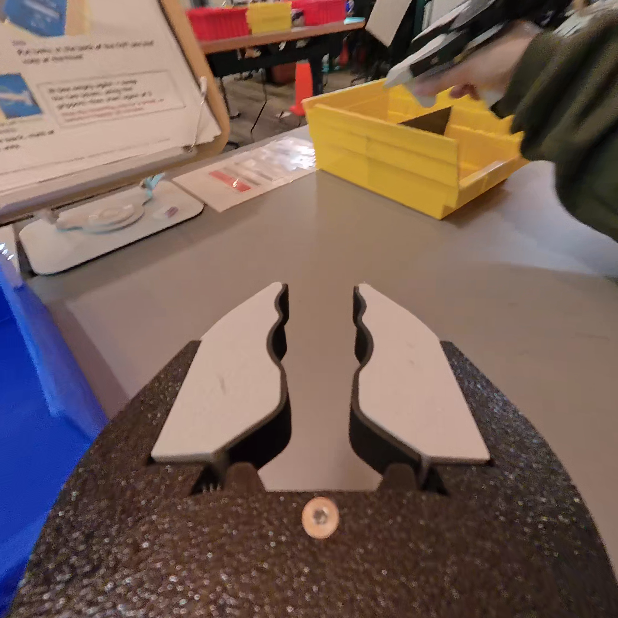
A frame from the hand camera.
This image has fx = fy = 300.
(1) Now determine: the spot at [314, 598] or the spot at [247, 227], which is farther from the camera?
Solution: the spot at [247, 227]
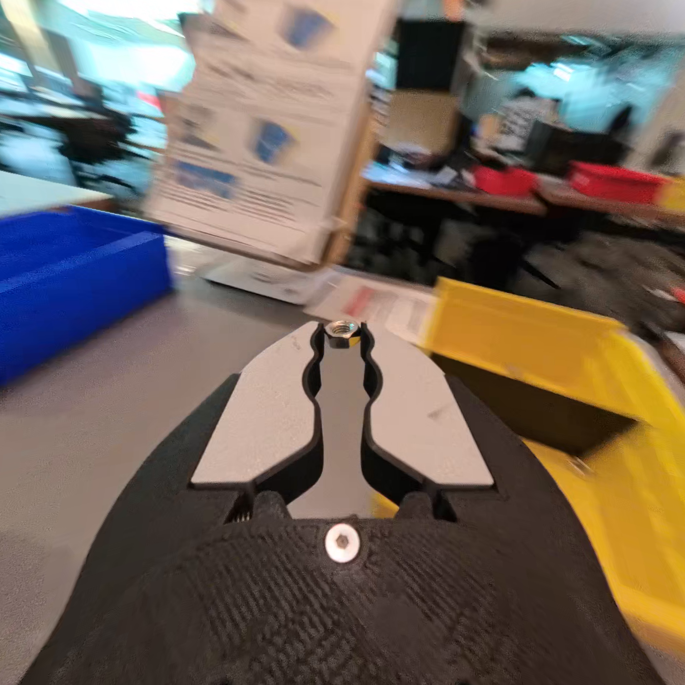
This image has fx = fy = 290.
(2) Now determine: the spot at [133, 39] or the spot at [493, 480], which is farther from the camera?
Solution: the spot at [133, 39]
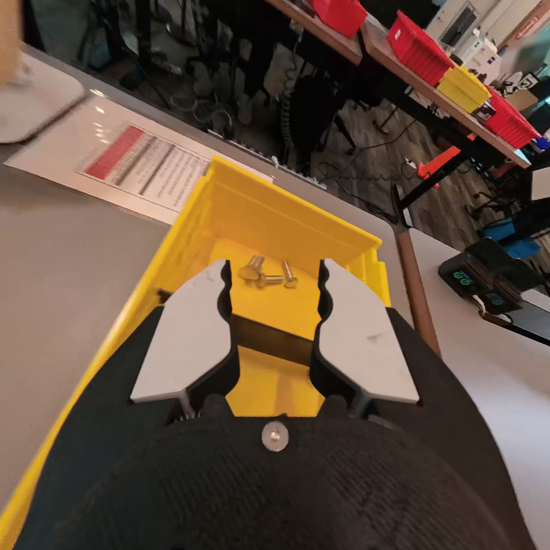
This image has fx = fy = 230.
(3) Now determine: the spot at [45, 133] or the spot at [389, 17], which is farther from the camera?
Solution: the spot at [389, 17]
